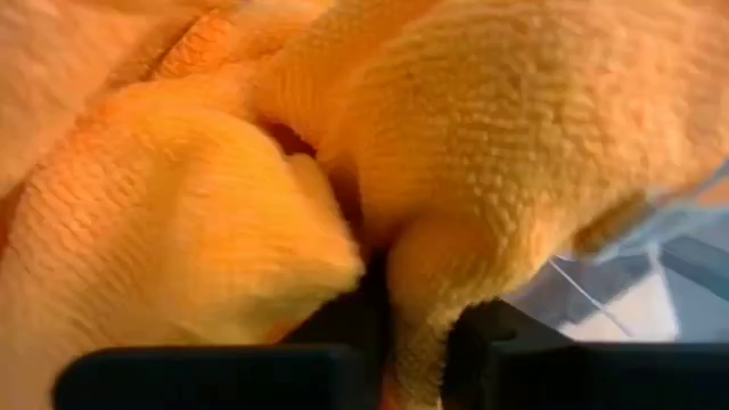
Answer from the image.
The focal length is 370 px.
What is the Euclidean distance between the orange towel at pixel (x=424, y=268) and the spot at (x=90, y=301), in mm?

79

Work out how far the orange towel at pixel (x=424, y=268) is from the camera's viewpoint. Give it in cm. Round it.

7

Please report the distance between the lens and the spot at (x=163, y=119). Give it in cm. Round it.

9

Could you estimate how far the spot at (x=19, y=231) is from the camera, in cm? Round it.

9

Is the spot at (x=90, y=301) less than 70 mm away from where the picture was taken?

No.

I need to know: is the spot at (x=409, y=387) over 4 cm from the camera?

Yes.

